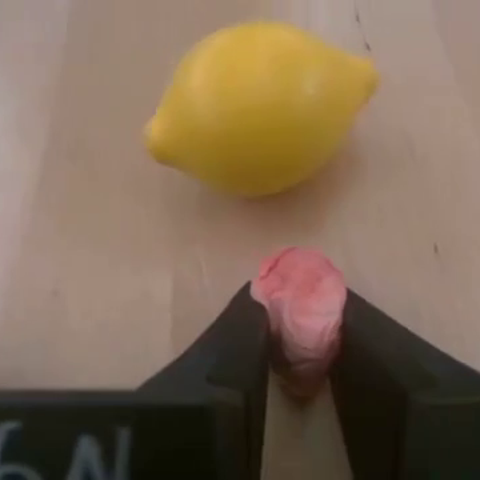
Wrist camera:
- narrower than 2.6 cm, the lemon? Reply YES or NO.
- NO.
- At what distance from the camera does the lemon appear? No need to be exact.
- 10 cm.
